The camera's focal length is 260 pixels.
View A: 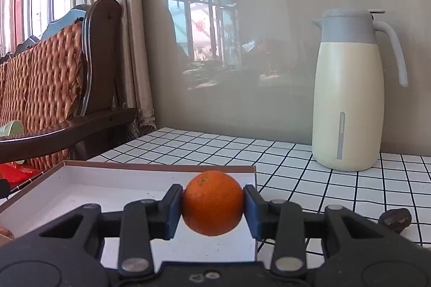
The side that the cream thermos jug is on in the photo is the right.
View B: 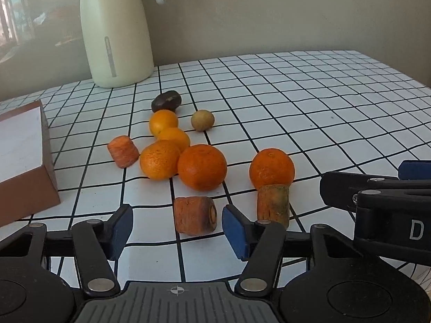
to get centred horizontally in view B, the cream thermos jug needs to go right.
